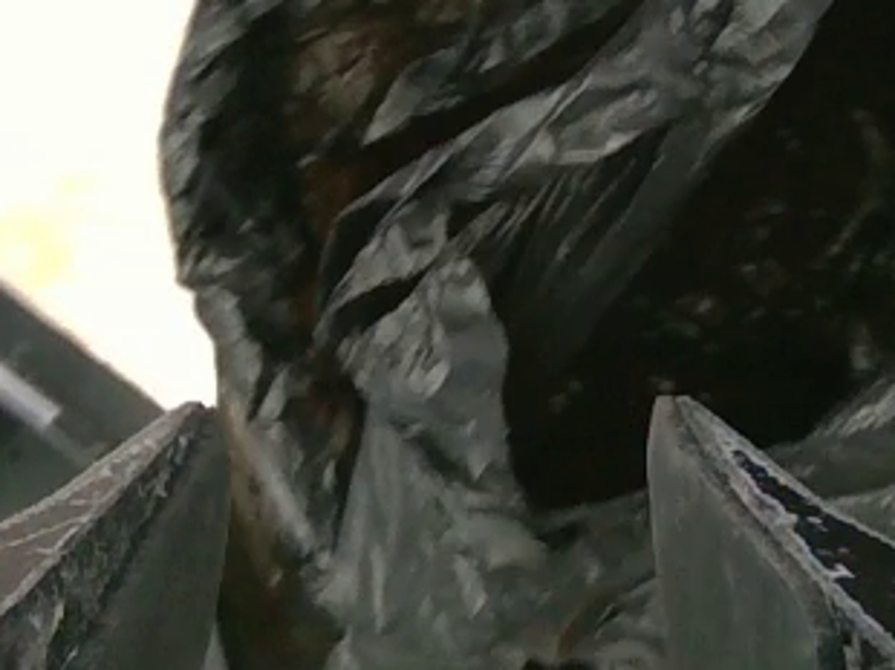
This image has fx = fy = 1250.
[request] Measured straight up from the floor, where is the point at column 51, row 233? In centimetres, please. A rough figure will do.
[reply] 0
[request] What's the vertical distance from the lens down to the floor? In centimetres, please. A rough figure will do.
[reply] 54
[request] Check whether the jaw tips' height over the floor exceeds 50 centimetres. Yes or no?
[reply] no
